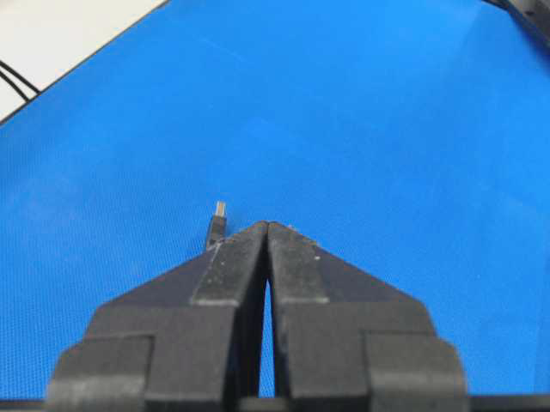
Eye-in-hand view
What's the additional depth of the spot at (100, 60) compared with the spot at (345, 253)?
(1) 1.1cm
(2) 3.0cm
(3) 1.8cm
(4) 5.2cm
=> 4
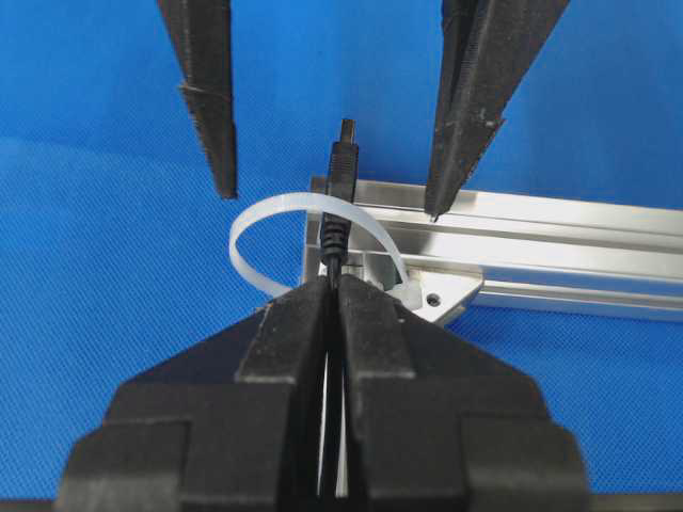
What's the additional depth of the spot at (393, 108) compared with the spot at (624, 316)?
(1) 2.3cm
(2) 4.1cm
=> 2
